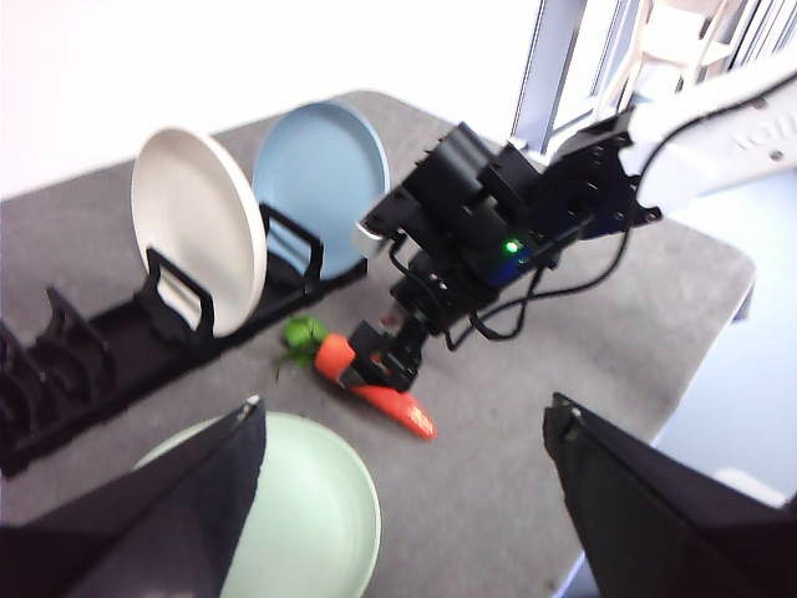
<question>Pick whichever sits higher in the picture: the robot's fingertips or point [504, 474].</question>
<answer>The robot's fingertips are higher in the picture.</answer>
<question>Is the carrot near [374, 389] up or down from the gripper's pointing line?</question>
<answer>Shift down.</answer>
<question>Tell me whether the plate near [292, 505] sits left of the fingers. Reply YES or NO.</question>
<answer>YES</answer>
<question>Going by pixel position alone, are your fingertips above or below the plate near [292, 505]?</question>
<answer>The fingertips appear above the plate near [292, 505] in the picture.</answer>
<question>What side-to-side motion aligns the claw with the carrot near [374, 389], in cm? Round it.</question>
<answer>3 centimeters to the left or so.</answer>
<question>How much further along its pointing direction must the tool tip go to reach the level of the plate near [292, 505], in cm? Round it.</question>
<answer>Still 26 centimeters.</answer>
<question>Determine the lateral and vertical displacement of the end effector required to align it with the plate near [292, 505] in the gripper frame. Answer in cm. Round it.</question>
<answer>The gripper should go 9 centimeters to the left and 24 centimeters down.</answer>
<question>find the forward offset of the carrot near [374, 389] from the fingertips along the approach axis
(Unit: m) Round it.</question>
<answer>0.35 meters along the approach axis.</answer>
